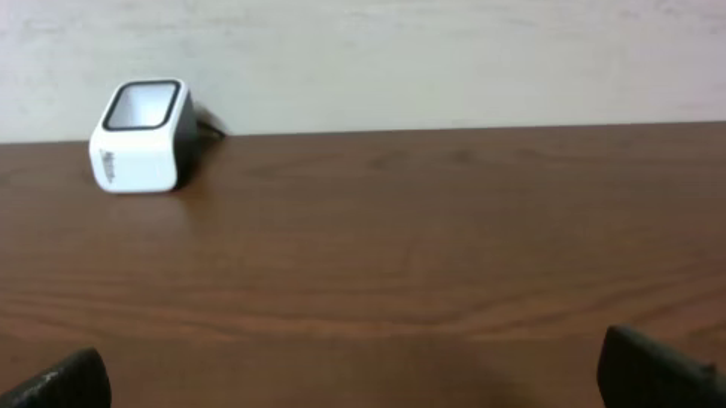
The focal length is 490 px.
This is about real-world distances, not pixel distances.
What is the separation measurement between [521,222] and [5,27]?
61.0 cm

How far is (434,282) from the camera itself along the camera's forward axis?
0.363 meters

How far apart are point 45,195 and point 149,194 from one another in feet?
0.381

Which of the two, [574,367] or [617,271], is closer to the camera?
[574,367]

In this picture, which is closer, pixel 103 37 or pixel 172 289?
pixel 172 289

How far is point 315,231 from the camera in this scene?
42.4 centimetres

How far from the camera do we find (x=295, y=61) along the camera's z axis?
0.563m

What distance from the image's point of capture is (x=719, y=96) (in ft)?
1.912

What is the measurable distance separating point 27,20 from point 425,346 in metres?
0.572

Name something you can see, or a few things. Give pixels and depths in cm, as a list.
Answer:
- scanner (139, 136): 46.4 cm
- pale wall (464, 14): 53.5 cm

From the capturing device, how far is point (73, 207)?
0.472 meters

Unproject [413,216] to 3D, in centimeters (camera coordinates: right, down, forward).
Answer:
(4.5, 1.1, 44.1)

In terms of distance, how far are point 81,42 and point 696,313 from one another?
0.652 m

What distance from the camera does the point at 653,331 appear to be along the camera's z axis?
1.043 feet

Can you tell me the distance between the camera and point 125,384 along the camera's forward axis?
0.289 meters

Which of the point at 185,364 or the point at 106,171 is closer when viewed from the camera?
the point at 185,364

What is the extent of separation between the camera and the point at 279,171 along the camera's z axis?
52.6cm

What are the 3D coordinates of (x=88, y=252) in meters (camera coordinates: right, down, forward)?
(-0.238, 0.042, 0.407)
